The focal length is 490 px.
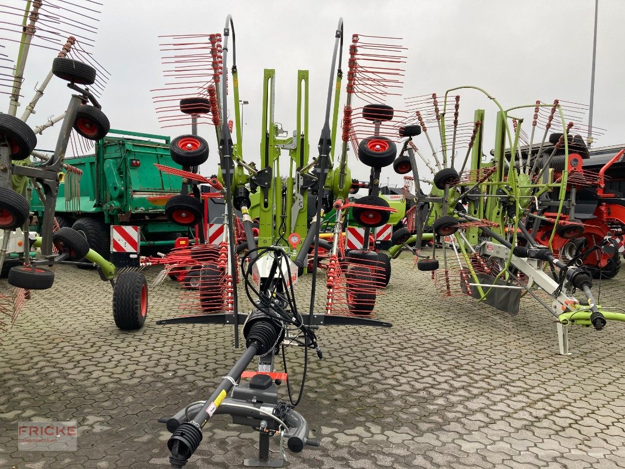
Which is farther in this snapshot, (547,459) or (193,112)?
(193,112)

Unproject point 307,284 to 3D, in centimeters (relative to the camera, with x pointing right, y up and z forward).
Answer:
(-8, -82, 809)

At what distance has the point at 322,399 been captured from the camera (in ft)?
11.9

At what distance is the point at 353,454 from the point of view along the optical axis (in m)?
2.88

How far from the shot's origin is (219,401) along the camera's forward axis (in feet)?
6.70

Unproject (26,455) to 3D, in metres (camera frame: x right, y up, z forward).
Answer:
(-1.61, -1.24, 2.77)

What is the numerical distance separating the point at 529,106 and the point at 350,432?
3567 mm

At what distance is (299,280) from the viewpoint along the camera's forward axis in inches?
303

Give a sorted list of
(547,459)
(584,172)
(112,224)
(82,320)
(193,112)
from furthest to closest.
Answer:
(112,224) > (584,172) > (82,320) > (193,112) > (547,459)

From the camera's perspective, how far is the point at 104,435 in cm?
301

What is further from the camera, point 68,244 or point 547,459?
point 68,244

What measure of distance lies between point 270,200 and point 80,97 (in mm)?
1712

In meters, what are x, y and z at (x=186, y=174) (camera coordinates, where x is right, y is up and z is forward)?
(-1.07, 0.51, 4.21)

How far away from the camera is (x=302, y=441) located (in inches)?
89.1

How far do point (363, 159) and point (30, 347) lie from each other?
351 cm

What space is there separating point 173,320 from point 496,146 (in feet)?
15.2

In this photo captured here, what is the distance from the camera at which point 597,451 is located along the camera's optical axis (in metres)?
3.01

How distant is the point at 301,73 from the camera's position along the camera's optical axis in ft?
14.3

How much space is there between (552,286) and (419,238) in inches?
84.2

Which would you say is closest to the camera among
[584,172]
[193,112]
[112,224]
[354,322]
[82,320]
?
[354,322]

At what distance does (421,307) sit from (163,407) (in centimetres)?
422

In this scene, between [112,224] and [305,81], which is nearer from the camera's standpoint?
[305,81]

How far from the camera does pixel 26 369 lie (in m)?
4.05
